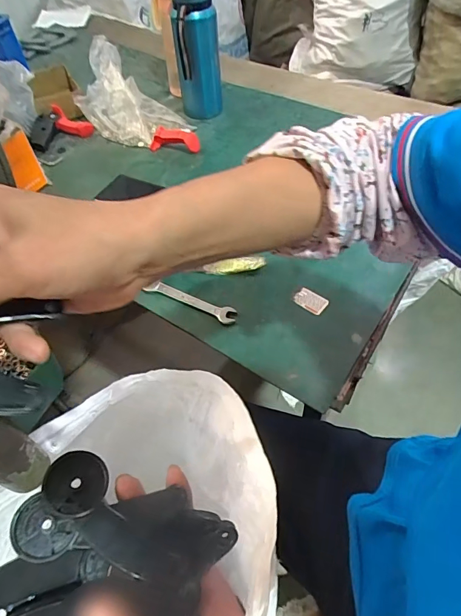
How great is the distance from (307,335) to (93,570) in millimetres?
346

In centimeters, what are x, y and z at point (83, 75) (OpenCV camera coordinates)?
(-29.2, -46.2, 83.4)

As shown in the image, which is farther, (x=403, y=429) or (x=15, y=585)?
(x=403, y=429)

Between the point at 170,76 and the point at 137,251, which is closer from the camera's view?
the point at 137,251

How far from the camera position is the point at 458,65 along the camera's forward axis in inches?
46.28

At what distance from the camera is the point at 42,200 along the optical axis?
0.655ft

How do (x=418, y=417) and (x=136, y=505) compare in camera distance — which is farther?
(x=418, y=417)

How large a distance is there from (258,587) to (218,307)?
298mm

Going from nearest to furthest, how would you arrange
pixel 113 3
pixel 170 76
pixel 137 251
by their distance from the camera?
pixel 137 251
pixel 170 76
pixel 113 3

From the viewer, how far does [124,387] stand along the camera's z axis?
0.451 m

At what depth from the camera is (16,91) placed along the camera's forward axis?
661mm

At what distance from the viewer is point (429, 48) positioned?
1.209 metres

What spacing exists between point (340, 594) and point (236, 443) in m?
0.213

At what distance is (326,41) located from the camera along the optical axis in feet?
4.095

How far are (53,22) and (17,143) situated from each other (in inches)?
17.59

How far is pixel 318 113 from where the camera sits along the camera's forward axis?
0.775m

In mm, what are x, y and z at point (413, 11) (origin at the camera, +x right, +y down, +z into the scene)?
(507, -818, 1161)

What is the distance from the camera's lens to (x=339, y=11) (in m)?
1.154

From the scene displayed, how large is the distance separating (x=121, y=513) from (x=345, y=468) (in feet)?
1.175

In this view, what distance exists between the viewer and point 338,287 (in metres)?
0.549

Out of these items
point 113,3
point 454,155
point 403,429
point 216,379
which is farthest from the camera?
point 403,429

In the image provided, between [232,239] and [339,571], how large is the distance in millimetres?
411

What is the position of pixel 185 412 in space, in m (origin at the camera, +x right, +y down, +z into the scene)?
(-0.053, 0.122, 0.492)
